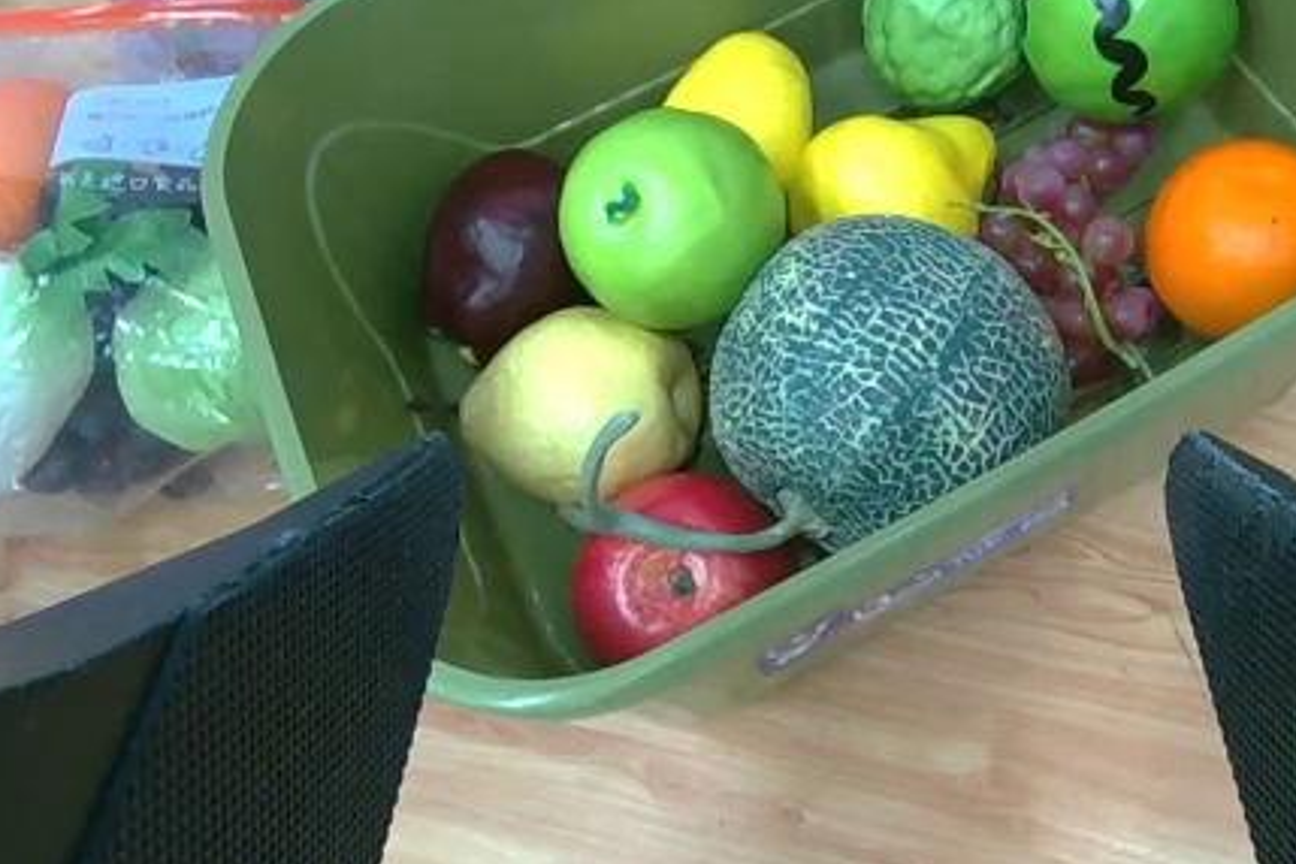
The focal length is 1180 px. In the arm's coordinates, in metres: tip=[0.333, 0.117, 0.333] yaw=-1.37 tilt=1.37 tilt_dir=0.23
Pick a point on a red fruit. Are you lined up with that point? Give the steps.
Red fruit: at (638, 593)
Spot straight below the gripper: (929, 786)
Offset right in the picture ≈ -0.087 m
Offset up in the picture ≈ 0.048 m
Picture right, in the arm's axes = (cos(yaw), sin(yaw)) = (cos(-1.37), sin(-1.37)) = (0.199, -0.980)
Picture up, in the arm's axes = (-sin(yaw), cos(yaw)) = (0.980, 0.199)
Move = offset right × picture right + offset up × picture up = -0.087 × (0.199, -0.980) + 0.048 × (0.980, 0.199) = (0.030, 0.095) m
Target = tip + move = (0.333, 0.117) + (0.030, 0.095) = (0.363, 0.212) m
Distance to move = √(0.030² + 0.095²) = 0.100 m
Lined up (within 0.02 m)? 0.100 ≥ 0.02, so no
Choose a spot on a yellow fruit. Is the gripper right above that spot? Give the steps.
Yellow fruit: at (747, 80)
Spot straight below the gripper: (929, 786)
Offset right in the picture ≈ -0.060 m
Offset up in the picture ≈ 0.259 m
Picture right, in the arm's axes = (cos(yaw), sin(yaw)) = (cos(-1.37), sin(-1.37)) = (0.199, -0.980)
Picture up, in the arm's axes = (-sin(yaw), cos(yaw)) = (0.980, 0.199)
Move = offset right × picture right + offset up × picture up = -0.060 × (0.199, -0.980) + 0.259 × (0.980, 0.199) = (0.242, 0.110) m
Target = tip + move = (0.333, 0.117) + (0.242, 0.110) = (0.575, 0.227) m
Distance to move = √(0.242² + 0.110²) = 0.266 m
Lined up (within 0.02 m)? 0.266 ≥ 0.02, so no
